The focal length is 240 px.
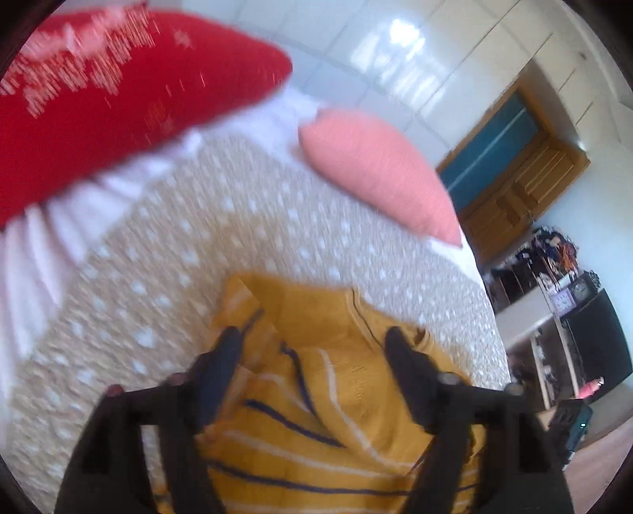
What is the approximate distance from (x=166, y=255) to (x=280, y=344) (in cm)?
15.4

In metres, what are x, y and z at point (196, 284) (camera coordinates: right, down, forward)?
(-0.122, 0.021, 0.232)

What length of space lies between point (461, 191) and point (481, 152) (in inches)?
28.37

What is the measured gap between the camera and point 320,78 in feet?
5.392

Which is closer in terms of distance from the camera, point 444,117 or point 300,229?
point 300,229

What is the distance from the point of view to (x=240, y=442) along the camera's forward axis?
15.3cm

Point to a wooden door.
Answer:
(526,174)

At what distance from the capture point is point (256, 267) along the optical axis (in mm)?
284

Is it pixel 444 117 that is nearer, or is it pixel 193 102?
pixel 193 102

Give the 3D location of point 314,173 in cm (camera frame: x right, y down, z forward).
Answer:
(0.2, -19.5, 49.6)

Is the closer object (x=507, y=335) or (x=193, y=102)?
(x=193, y=102)

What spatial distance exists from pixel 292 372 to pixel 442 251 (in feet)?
1.987

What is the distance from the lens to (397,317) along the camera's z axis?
0.359 m

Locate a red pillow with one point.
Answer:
[118,103]

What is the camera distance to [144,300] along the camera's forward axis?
0.189 meters

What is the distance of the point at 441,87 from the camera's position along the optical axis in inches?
59.56

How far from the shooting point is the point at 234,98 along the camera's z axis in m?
0.409

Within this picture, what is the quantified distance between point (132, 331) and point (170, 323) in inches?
1.56

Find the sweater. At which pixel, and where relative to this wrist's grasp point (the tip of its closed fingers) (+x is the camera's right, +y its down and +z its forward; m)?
[316, 403], offset (0.003, 0.087, 0.058)

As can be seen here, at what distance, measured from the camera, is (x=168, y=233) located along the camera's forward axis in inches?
9.62
